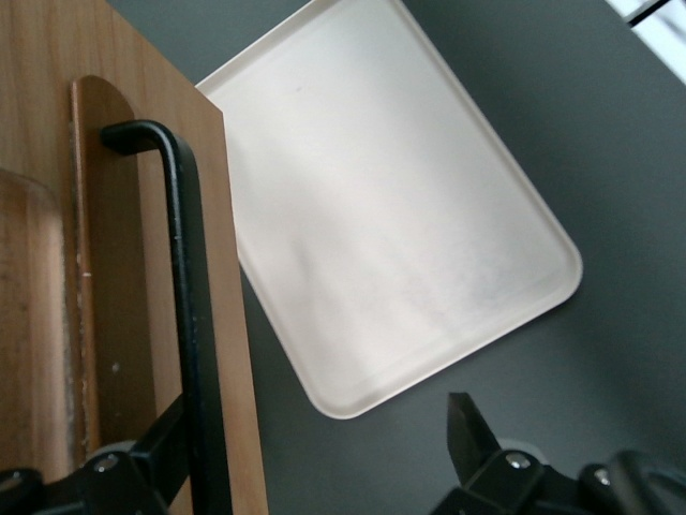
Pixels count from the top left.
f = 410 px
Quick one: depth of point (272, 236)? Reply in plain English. From the viewpoint of this photo, point (272, 236) is 0.419 m away.
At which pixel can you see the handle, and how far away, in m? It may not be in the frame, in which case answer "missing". (193, 321), 0.135 m
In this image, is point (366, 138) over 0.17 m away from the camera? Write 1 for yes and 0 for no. 1
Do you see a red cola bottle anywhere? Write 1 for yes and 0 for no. 0
